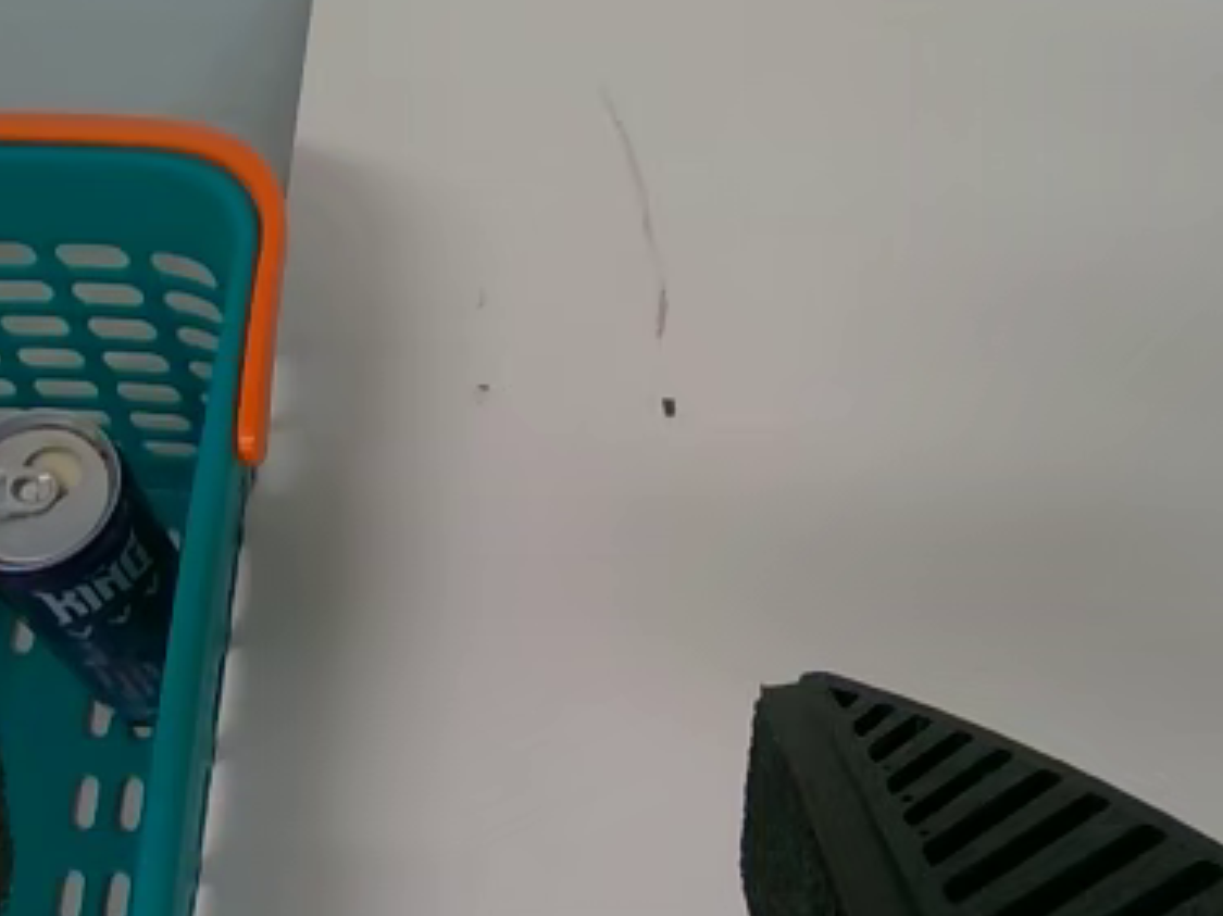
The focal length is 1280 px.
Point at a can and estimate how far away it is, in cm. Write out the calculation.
Position in the image: (50, 519)
Edges: (24, 616), (141, 498)
Apparent size = √((141 − 24)² + (616 − 498)²) = 166 px
True size ≈ 5.2 cm
Depth = focal length × true size / apparent size = 1280 × 5.2 / 166 = 40.1 cm
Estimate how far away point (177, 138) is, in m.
0.385
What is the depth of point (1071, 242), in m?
0.412
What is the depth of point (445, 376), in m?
0.404
